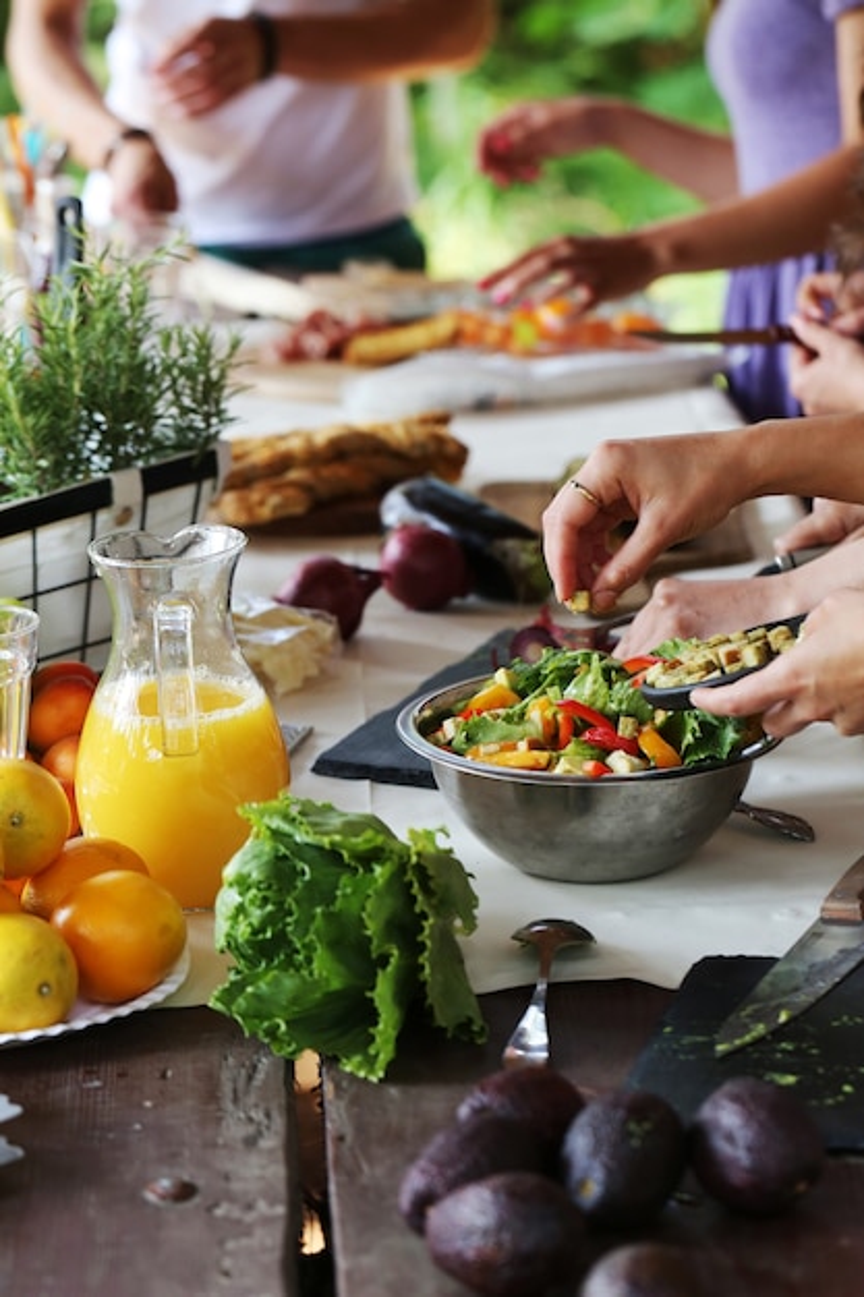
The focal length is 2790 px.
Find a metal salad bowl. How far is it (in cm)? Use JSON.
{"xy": [579, 806], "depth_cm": 173.6}
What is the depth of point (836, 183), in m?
3.032
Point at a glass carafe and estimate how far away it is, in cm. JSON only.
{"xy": [175, 713], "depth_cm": 174.3}
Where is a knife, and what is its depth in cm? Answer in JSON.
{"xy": [720, 336], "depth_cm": 273.9}
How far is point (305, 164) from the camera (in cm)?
366.0
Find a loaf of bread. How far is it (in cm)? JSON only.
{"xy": [332, 467], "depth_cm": 256.8}
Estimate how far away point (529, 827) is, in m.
1.753
